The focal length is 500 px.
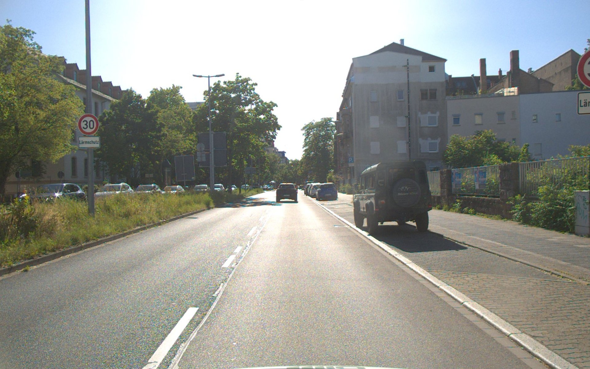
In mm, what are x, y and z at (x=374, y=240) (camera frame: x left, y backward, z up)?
(-2020, -13456, -1522)

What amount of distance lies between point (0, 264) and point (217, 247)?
4.58 metres

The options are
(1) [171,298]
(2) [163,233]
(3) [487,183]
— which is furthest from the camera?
(3) [487,183]

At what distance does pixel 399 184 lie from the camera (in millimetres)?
13851

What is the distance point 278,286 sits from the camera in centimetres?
731

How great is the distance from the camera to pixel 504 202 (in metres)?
17.4

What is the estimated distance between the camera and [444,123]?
7279 cm

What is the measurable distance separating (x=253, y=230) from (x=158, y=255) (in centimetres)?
578

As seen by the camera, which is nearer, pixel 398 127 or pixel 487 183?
pixel 487 183

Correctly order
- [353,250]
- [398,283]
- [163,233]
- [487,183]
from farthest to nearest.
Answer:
[487,183], [163,233], [353,250], [398,283]

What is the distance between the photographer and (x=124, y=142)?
172 ft

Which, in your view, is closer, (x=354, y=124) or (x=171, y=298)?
(x=171, y=298)

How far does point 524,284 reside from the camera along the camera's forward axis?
7.07 meters

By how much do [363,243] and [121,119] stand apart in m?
48.2

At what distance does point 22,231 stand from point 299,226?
946 centimetres

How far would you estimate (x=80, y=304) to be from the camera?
636 cm

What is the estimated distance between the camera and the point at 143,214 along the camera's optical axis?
1740cm

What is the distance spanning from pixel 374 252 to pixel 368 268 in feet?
7.28

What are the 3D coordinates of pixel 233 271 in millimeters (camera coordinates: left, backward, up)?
(1140, -8539, -1480)

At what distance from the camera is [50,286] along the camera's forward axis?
291 inches

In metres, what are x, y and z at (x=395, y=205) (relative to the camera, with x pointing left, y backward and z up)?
(-2.71, -14.11, -0.65)

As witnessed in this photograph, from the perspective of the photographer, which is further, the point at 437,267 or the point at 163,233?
the point at 163,233

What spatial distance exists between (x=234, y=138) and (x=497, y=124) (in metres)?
41.2
